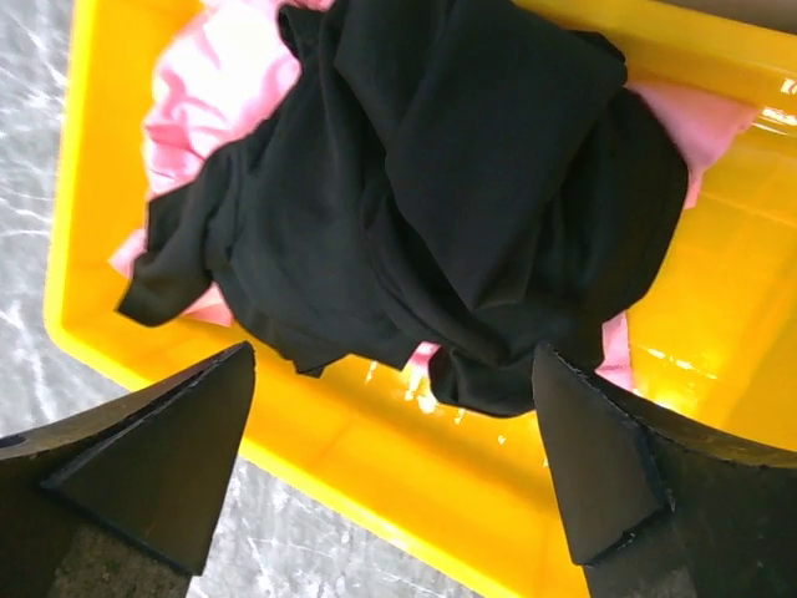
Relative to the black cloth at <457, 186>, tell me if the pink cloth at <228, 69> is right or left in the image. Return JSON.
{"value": "left"}

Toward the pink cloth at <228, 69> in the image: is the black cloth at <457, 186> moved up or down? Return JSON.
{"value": "up"}

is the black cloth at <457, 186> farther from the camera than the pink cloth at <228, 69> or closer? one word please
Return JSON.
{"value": "closer"}

